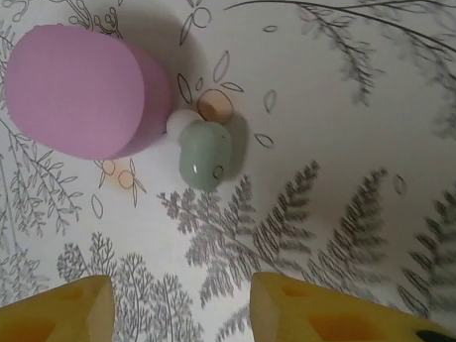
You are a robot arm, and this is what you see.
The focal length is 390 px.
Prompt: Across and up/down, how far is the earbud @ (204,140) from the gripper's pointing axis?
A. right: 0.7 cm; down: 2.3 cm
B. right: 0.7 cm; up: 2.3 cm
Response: B

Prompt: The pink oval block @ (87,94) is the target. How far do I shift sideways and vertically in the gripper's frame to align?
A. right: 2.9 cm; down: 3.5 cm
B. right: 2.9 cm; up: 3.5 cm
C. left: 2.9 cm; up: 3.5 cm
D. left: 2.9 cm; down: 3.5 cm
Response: C

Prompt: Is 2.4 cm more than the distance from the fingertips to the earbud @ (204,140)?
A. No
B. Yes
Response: A

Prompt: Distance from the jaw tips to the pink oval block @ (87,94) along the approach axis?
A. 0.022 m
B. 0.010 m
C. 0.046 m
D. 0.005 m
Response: C

